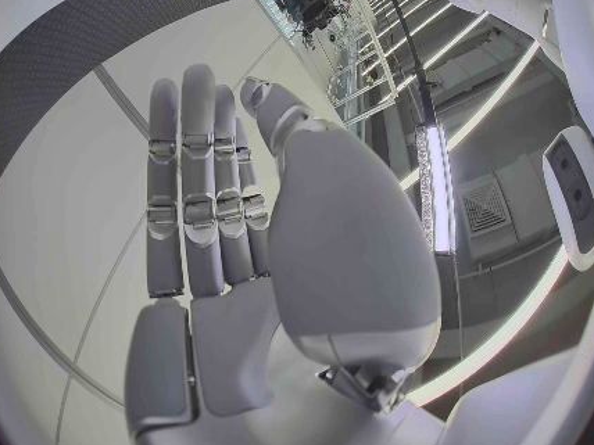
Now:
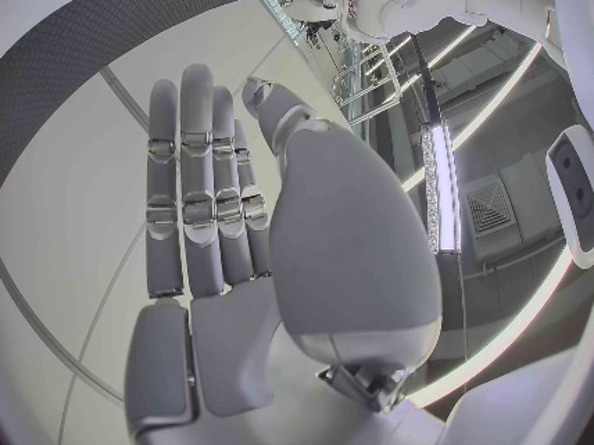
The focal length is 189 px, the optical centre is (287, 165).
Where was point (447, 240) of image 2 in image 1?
[442, 240]
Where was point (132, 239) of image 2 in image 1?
[128, 237]
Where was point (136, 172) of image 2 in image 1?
[130, 172]
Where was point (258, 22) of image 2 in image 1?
[254, 22]
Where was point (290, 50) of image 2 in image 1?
[286, 50]
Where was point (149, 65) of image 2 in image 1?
[143, 65]
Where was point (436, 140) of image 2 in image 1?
[431, 140]
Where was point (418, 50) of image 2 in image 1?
[414, 51]
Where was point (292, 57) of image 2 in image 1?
[287, 57]
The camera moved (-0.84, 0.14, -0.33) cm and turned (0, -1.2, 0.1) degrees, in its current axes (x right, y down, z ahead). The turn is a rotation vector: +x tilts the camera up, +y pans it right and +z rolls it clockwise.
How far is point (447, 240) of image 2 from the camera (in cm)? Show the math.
Same point in image 1: (442, 240)
Lens distortion: too large to triangulate
Depth by eye ≈ 43.3 cm
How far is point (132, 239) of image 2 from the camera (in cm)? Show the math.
Same point in image 1: (128, 237)
Lens distortion: too large to triangulate
Depth by eye ≈ 82.5 cm
